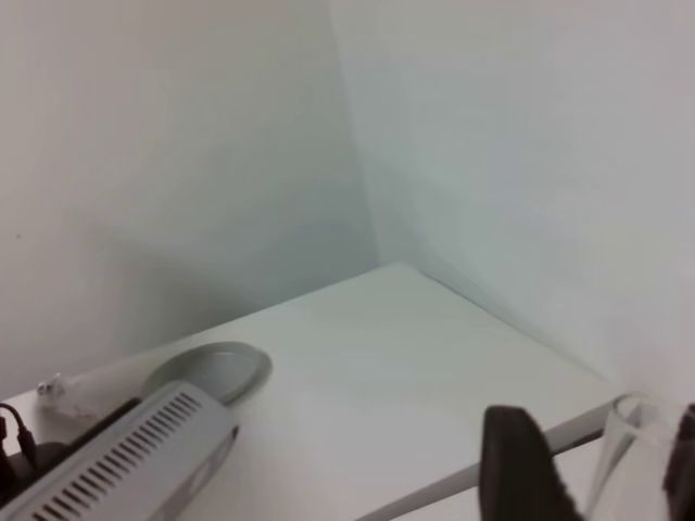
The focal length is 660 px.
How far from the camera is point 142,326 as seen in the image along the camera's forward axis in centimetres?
100.5

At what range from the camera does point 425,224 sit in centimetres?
88.3

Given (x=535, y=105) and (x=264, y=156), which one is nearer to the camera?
(x=535, y=105)

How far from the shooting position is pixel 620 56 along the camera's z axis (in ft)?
1.559

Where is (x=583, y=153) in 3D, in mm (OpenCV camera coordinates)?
(206, -105, 552)

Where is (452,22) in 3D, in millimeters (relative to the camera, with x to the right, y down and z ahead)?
(115, -254, 656)

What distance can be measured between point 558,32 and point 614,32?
0.059 metres

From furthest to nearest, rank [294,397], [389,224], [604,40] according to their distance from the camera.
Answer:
1. [389,224]
2. [294,397]
3. [604,40]

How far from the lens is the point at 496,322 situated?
775mm

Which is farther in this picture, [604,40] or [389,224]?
[389,224]

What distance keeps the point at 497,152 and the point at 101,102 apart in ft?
1.674

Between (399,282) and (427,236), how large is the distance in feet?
0.242

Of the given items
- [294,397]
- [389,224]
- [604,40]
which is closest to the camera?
[604,40]

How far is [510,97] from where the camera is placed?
613 mm

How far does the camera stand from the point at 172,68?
0.870 m

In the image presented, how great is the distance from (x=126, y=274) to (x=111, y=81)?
270mm

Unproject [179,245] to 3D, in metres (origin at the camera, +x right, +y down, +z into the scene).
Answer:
(-0.230, -0.050, 0.975)

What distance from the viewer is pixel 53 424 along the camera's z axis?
77.0 cm

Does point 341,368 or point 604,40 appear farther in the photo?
point 341,368

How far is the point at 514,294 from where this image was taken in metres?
0.740

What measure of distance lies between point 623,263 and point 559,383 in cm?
15.9

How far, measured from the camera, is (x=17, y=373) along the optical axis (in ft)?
3.160

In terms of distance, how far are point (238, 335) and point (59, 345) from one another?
30.0 cm
